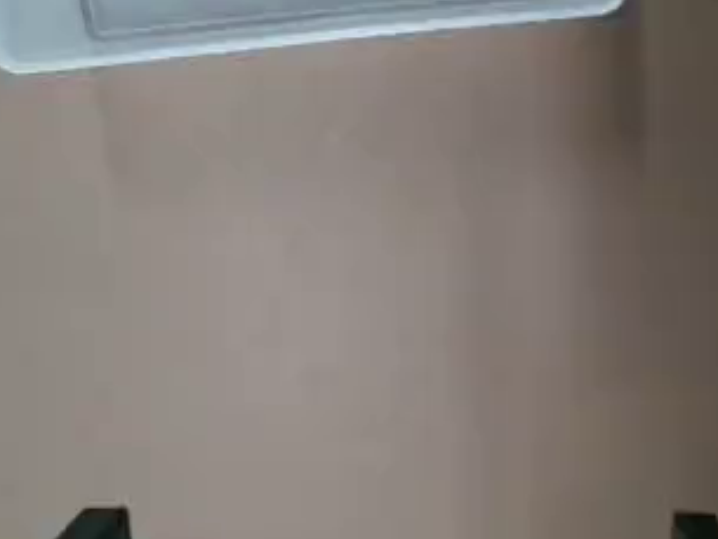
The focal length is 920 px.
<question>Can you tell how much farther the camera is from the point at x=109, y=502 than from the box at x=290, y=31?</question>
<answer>16.2 cm.</answer>
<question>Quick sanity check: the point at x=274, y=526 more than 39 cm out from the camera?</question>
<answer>Yes.</answer>
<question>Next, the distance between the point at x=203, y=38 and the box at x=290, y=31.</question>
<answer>6.7 cm.</answer>
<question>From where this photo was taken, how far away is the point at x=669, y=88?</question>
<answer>53.6 cm.</answer>
